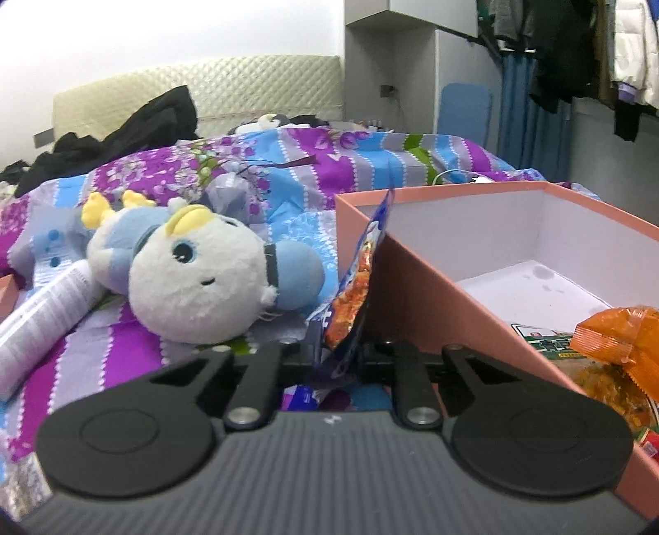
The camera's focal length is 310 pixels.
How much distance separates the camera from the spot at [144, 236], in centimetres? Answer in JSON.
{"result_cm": 24.1}
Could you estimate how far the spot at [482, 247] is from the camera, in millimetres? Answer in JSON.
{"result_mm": 332}
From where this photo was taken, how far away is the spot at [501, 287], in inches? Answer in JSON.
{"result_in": 12.8}
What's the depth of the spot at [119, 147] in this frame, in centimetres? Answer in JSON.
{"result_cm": 60.5}
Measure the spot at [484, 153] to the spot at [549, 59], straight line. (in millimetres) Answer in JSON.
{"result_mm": 735}
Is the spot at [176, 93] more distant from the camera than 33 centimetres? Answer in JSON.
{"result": true}
